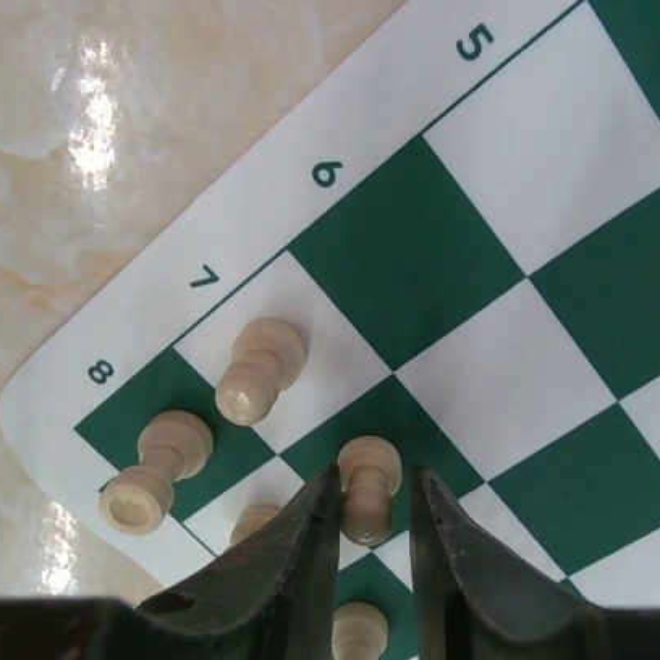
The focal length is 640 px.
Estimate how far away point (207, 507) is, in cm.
16.8
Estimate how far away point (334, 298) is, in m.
0.14
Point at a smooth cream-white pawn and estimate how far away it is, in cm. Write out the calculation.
Pixel: (177, 444)
Edges: (115, 526), (196, 417)
Size in the image = sqrt((196 - 115)**2 + (526 - 417)**2) = 136 px
Physical size ~ 3.2 cm
Distance = focal length * physical size / size in the image = 640 * 3.2 / 136 = 15.1 cm
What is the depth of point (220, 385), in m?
0.13
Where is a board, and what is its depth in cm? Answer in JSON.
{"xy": [579, 246], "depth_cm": 13.3}
